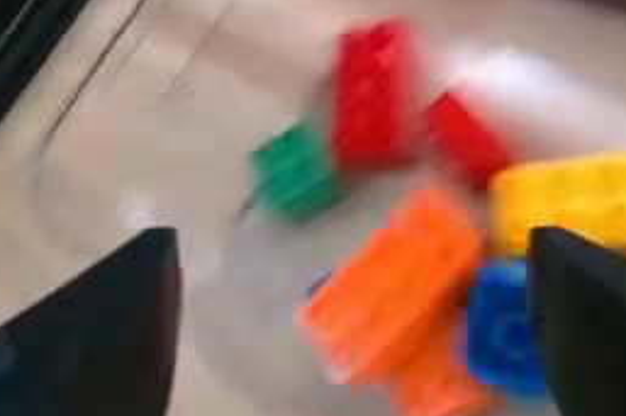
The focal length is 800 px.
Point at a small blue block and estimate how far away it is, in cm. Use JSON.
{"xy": [502, 341], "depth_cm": 25.7}
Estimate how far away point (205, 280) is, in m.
0.36
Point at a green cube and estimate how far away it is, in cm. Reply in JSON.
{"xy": [298, 173], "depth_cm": 33.7}
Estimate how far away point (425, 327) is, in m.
0.27
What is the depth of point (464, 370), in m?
0.27
